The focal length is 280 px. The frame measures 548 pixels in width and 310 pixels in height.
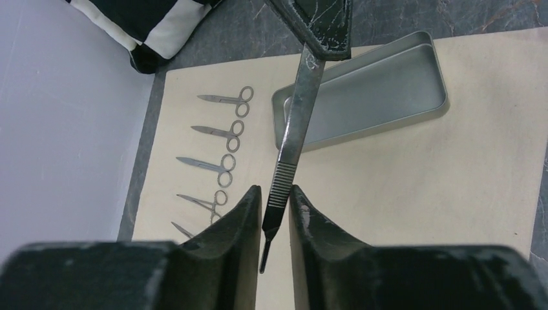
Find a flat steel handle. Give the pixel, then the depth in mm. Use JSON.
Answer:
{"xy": [294, 123], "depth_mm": 125}

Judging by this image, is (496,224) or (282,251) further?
(282,251)

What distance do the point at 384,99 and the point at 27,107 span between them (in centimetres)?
61.2

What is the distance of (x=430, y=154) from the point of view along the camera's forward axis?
0.928 ft

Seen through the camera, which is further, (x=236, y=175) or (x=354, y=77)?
(x=236, y=175)

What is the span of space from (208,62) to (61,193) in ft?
1.31

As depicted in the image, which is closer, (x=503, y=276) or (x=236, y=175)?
(x=503, y=276)

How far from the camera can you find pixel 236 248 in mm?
70

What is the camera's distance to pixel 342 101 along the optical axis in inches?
13.77

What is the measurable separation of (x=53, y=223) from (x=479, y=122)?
730 mm

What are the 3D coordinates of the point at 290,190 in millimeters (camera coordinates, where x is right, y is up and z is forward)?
(6, -16, 129)

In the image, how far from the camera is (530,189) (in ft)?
0.77

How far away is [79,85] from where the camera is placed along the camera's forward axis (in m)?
0.56

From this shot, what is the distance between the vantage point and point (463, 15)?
288 mm

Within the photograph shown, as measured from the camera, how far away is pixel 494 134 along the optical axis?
25.4cm

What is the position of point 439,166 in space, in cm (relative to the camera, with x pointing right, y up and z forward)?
(16.0, -1.1, 27.6)

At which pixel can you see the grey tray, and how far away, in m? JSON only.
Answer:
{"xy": [388, 83], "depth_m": 0.320}

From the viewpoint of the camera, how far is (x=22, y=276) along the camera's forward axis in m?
0.03

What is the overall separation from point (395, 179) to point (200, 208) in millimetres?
319
